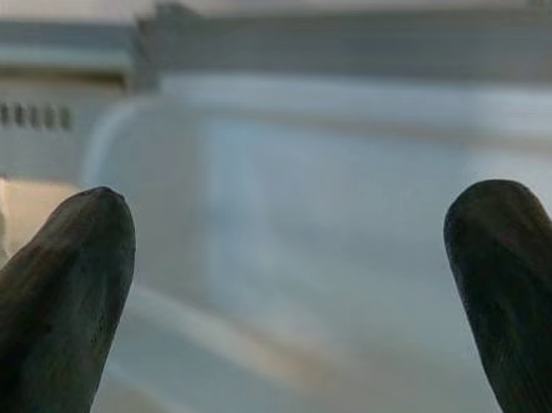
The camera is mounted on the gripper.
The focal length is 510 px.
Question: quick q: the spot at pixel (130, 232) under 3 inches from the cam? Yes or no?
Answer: No

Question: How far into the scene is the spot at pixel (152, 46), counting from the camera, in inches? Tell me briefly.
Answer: 9.5 inches.

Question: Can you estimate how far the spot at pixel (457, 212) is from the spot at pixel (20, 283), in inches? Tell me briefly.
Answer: About 3.0 inches apart.

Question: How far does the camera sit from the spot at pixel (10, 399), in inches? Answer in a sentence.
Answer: The camera is 2.2 inches from the spot at pixel (10, 399).

